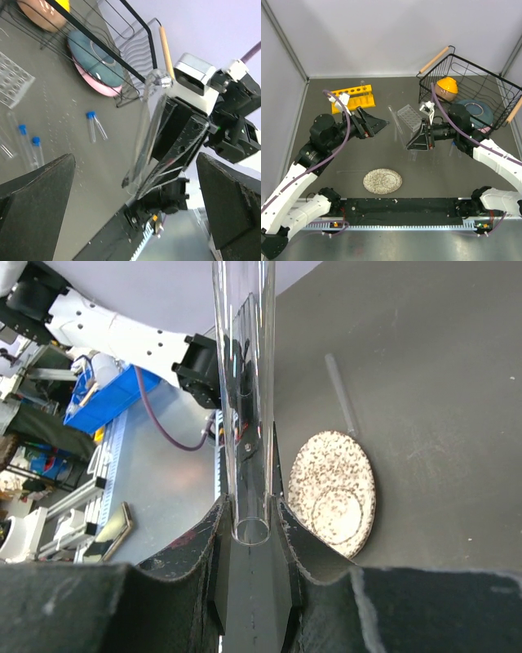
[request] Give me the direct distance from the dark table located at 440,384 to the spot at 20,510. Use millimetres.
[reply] 4153 millimeters
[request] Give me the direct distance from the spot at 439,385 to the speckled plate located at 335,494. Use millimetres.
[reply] 173 millimeters
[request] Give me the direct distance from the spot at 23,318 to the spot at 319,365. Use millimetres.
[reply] 415 millimeters
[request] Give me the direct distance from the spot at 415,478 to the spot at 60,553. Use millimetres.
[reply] 819 millimeters
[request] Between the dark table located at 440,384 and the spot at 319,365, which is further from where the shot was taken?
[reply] the spot at 319,365
